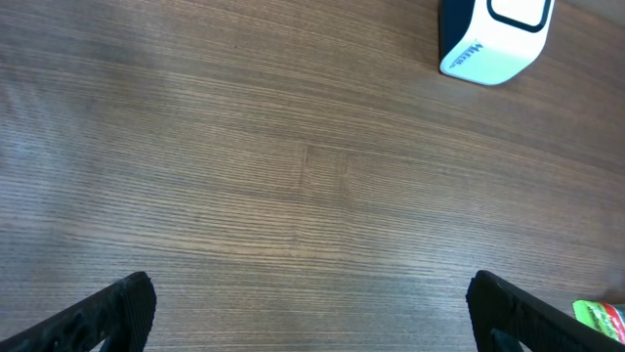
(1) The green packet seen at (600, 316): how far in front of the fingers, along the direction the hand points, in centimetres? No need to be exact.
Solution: 15 centimetres forward.
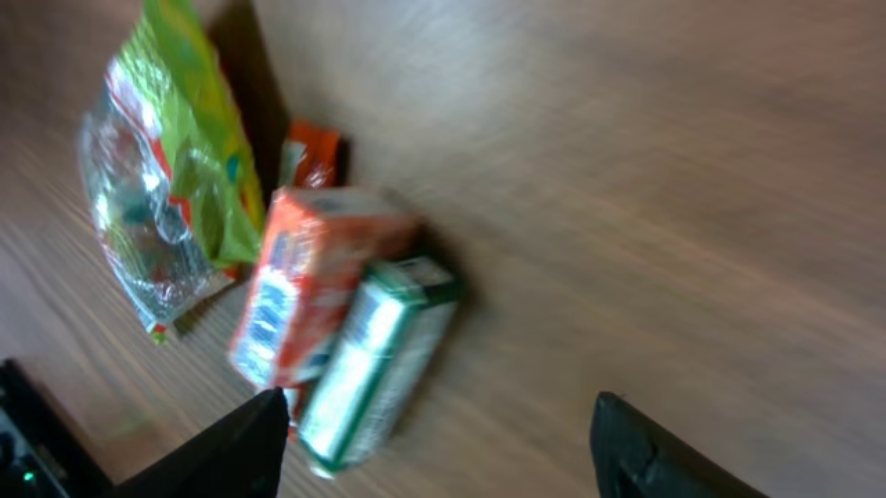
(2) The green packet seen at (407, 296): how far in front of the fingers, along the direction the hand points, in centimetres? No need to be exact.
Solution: 6 centimetres forward.
